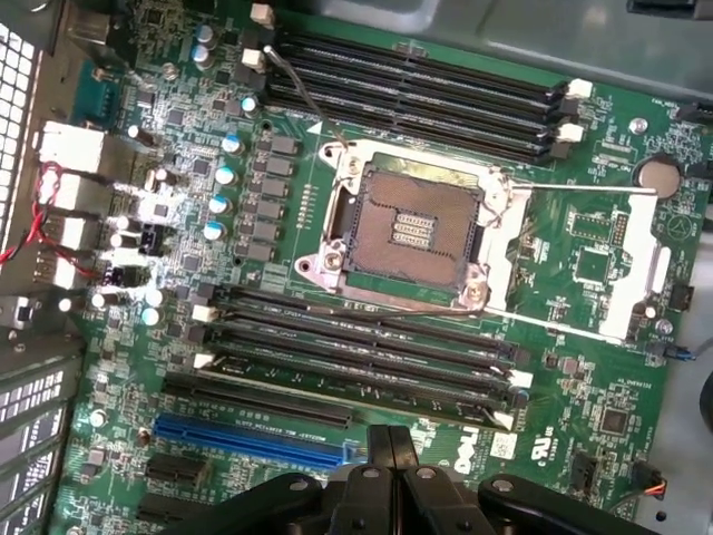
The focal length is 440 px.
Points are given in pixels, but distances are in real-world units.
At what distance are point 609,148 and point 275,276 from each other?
6.96 inches

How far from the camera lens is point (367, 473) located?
0.351 ft

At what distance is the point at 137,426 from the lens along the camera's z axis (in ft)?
0.70

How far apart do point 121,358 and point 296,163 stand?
0.417ft

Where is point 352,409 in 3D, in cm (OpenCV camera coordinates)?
(-0.2, 6.8, 21.6)

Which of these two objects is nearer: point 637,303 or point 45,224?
point 637,303

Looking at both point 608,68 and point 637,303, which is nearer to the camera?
point 637,303

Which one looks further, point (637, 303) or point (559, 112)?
point (559, 112)

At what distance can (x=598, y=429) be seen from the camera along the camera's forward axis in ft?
0.72

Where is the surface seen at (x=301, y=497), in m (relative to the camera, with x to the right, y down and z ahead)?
(-0.012, 0.048, 0.093)

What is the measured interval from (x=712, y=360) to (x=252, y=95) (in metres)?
0.27

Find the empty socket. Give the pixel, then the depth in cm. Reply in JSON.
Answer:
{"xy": [412, 230], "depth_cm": 21.4}

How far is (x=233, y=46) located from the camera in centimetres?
20.9

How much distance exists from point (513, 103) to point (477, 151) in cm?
2.9

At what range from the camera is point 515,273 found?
21.3 cm

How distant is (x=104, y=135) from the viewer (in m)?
0.18

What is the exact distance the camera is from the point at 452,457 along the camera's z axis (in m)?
0.22

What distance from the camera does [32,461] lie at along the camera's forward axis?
0.620 feet
